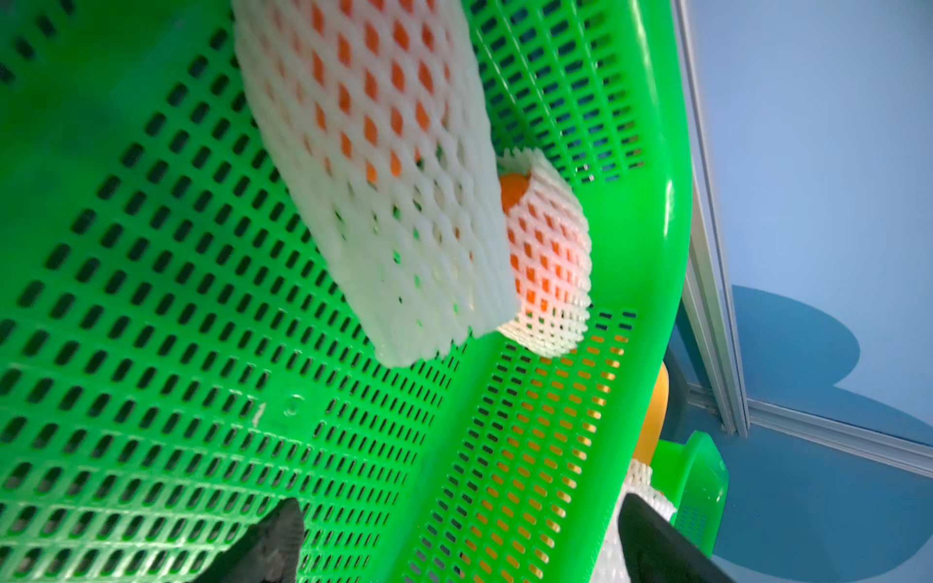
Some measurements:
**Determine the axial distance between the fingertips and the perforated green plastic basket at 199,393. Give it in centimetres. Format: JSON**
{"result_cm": 3.6}

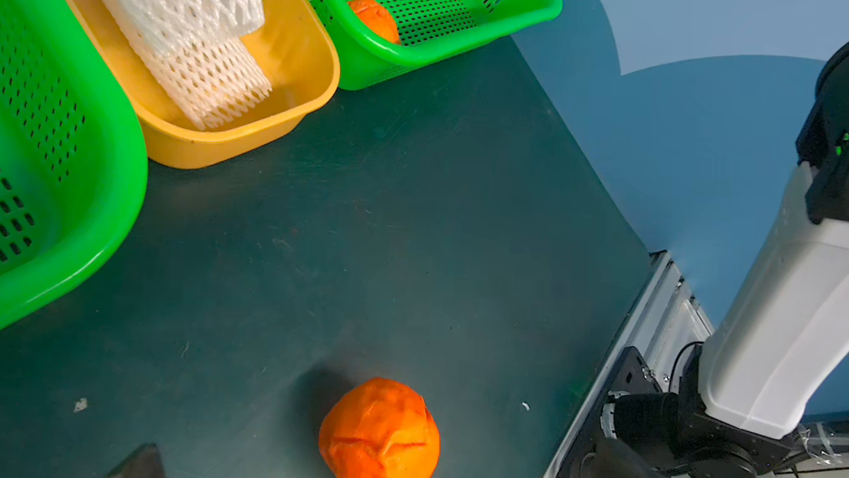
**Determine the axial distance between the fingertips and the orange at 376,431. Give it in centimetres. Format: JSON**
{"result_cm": 10.6}

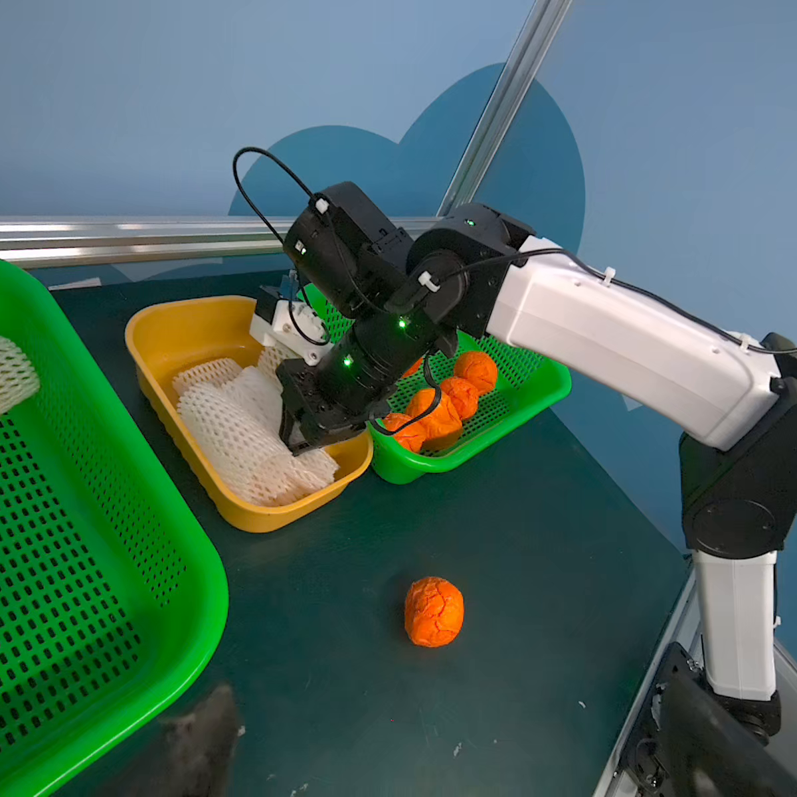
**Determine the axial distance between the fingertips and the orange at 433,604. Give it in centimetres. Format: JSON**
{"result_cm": 24.0}

